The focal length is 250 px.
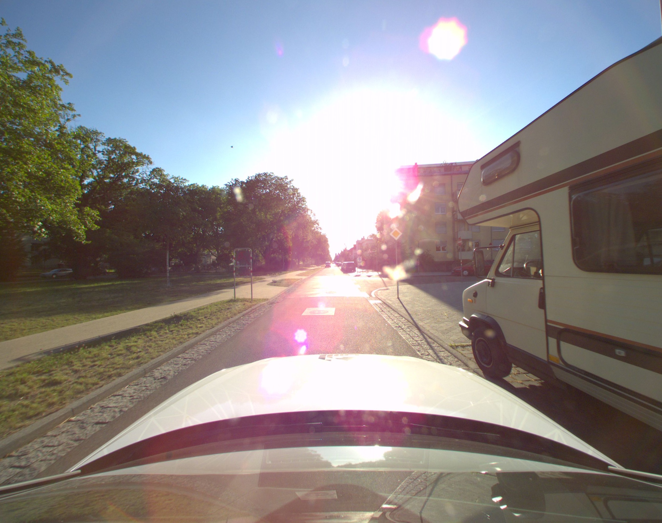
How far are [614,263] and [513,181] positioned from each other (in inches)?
43.9

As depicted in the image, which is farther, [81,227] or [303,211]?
[303,211]

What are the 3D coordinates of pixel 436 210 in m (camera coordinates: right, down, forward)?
(14.43, -7.05, 35.49)

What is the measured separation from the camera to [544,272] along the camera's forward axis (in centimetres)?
218

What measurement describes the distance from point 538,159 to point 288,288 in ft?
48.9

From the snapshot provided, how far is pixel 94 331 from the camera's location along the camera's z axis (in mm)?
5521

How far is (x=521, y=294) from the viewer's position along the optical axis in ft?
8.70

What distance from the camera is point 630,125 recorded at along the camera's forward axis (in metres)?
1.52

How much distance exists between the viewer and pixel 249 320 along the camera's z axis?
711cm

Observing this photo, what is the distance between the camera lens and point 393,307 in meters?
8.63

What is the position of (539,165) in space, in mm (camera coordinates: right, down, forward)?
(1802, -820, 2187)

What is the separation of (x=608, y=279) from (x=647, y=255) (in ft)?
0.75

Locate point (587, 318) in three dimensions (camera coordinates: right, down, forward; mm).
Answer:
(1866, 429, 1834)

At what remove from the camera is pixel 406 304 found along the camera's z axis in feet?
29.9

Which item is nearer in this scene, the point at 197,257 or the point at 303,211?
the point at 303,211

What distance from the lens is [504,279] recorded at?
9.73 feet

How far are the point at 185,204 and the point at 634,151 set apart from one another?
51.9 ft

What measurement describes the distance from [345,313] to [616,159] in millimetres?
6758

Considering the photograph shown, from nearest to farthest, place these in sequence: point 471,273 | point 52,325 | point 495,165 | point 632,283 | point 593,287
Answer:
point 632,283 < point 593,287 < point 495,165 < point 471,273 < point 52,325

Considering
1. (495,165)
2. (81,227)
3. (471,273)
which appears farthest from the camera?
(81,227)

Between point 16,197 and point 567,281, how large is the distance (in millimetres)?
24531

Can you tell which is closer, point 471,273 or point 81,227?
point 471,273

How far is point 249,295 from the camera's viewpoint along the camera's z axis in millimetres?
12452
